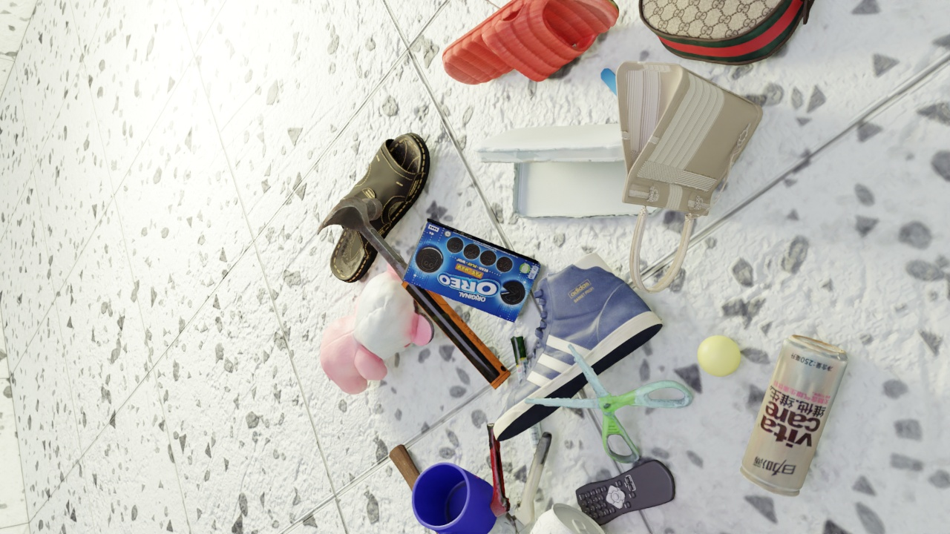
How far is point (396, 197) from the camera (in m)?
0.965
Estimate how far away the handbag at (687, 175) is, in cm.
63.5
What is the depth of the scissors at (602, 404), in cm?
70.3
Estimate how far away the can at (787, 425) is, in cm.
60.9
